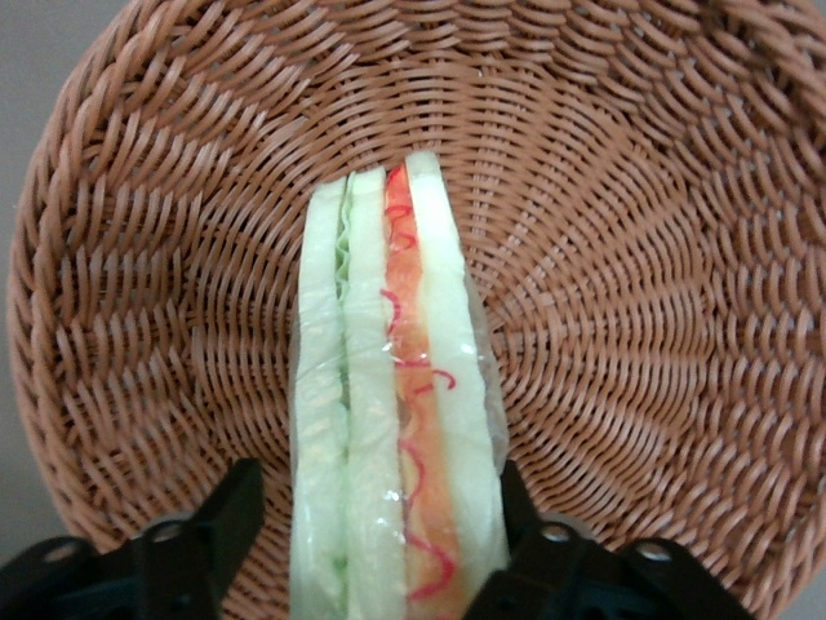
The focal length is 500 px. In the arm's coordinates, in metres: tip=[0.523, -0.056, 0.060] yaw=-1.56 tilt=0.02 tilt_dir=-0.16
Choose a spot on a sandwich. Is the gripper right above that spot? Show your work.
Sandwich: pixel (394, 426)
Spot straight below the gripper: (379, 477)
Gap right in the image ≈ 0.007 m
Gap up in the image ≈ 0.031 m
Image right, in the arm's axes = (cos(yaw), sin(yaw)) = (cos(-1.56), sin(-1.56)) = (0.011, -1.000)
Image up, in the arm's axes = (-sin(yaw), cos(yaw)) = (1.000, 0.011)
Move = gap right × image right + gap up × image up = 0.007 × (0.011, -1.000) + 0.031 × (1.000, 0.011) = (0.031, -0.007) m
Goal = tip + move = (0.523, -0.056) + (0.031, -0.007) = (0.554, -0.063) m
Length of the move = √(0.031² + (-0.007)²) = 0.032 m
Lined up (within 0.02 m)? 0.032 ≥ 0.02, so no
